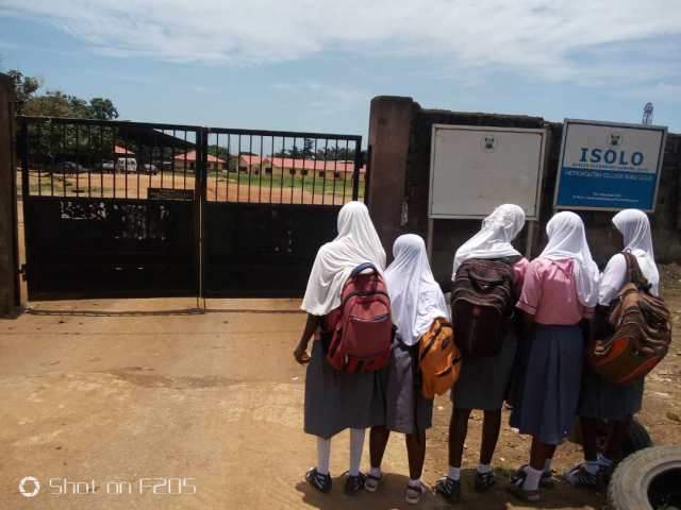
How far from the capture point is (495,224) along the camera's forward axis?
3229 mm

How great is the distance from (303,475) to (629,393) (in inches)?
74.2

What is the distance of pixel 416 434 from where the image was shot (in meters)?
3.08

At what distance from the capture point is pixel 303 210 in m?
6.50

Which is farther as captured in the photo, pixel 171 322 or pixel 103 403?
pixel 171 322

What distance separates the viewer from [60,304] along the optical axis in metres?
6.71

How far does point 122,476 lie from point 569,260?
8.79 feet

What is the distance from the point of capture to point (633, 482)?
2.96 metres

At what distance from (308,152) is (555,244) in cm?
377

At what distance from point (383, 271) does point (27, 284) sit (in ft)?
15.9

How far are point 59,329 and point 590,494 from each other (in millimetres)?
4995

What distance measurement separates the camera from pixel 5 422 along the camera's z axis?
3809 millimetres

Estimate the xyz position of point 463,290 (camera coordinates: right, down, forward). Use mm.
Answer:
(623, 181, 3000)

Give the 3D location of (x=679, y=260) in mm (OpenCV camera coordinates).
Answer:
(4399, 76, 7676)

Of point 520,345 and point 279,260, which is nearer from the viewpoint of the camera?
point 520,345

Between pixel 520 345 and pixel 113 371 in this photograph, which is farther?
pixel 113 371

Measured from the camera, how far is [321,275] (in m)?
3.03

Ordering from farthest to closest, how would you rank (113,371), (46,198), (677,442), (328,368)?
(46,198) > (113,371) > (677,442) > (328,368)

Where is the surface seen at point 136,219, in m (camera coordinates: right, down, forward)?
(-2.17, -0.38, 6.30)

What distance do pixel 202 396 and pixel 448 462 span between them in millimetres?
1945

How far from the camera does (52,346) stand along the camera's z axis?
5438mm

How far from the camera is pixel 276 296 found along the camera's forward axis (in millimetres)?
6660

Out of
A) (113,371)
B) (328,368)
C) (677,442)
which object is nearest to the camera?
(328,368)
